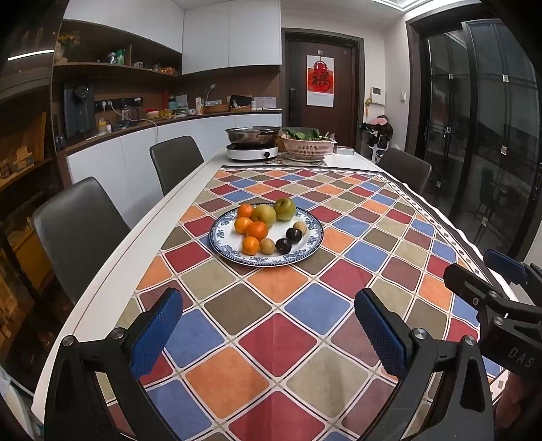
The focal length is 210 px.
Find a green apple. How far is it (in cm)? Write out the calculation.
Pixel: (283, 209)
Edges: (281, 198), (288, 220)
Apparent size = √((288 - 281)² + (220 - 198)²) = 23 px
Physical size ≈ 4.9 cm
Distance = focal length × physical size / apparent size = 210 × 4.9 / 23 = 44.7 cm
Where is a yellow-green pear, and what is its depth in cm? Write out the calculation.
Pixel: (263, 214)
Edges: (254, 209), (275, 219)
Apparent size = √((275 - 254)² + (219 - 209)²) = 23 px
Physical size ≈ 4.7 cm
Distance = focal length × physical size / apparent size = 210 × 4.7 / 23 = 42.9 cm
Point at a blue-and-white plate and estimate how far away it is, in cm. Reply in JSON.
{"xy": [305, 253], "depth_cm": 33.7}
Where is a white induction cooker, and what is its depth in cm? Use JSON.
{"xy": [252, 152], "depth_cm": 85.6}
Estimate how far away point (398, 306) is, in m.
0.244
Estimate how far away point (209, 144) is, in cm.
195.4
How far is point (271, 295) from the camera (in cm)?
27.9
